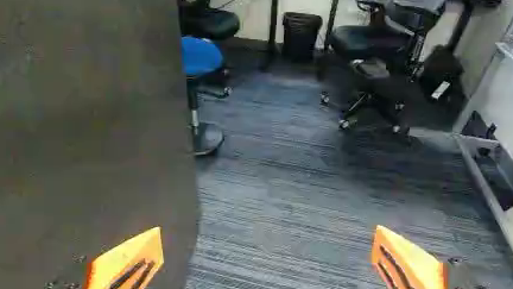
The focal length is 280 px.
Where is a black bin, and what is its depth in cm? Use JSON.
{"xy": [301, 35], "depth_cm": 273.8}
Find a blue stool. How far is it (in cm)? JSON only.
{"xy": [200, 58], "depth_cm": 129.7}
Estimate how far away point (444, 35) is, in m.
2.601
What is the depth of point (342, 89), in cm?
242.6
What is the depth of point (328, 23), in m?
2.741
